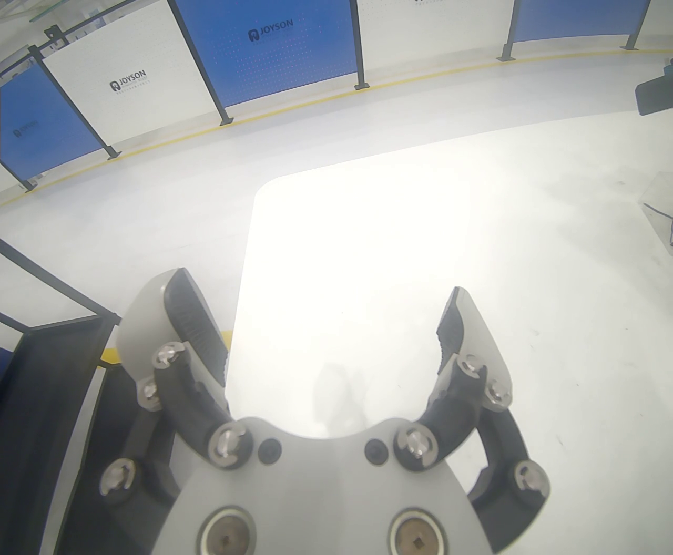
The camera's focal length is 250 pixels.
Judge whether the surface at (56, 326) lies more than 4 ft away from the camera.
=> no
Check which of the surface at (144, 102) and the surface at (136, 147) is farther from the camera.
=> surface at (136, 147)
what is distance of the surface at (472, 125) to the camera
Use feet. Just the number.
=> 6
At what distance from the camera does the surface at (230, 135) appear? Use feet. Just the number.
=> 8
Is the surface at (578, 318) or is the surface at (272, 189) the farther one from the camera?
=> surface at (272, 189)
